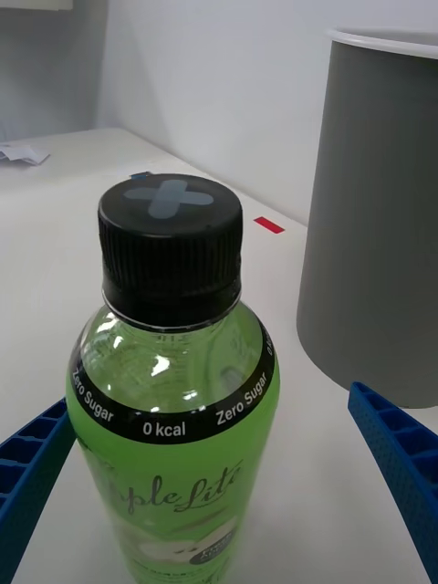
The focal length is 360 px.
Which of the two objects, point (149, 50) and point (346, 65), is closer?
point (346, 65)

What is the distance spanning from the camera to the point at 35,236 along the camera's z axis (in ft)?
1.430

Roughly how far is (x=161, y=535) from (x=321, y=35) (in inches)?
18.25

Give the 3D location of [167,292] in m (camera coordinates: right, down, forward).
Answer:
(-0.010, 0.000, 0.070)

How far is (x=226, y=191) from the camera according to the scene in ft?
0.257

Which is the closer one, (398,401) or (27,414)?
(27,414)

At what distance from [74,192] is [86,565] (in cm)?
47.4

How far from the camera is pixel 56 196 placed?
0.519 meters

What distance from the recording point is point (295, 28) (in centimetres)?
40.0

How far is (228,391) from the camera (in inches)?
3.33

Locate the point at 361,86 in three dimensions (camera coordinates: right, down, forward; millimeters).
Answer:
(72, -103, 177)

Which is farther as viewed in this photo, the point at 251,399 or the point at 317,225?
the point at 317,225

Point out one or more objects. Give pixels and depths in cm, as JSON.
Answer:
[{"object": "bottle", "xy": [173, 401], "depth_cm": 8.1}]

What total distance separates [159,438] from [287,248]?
0.391 m

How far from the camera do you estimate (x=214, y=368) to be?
84 millimetres

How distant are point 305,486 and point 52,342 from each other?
231mm

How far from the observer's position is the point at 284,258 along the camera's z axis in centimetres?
43.2

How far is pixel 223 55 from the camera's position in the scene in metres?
0.494
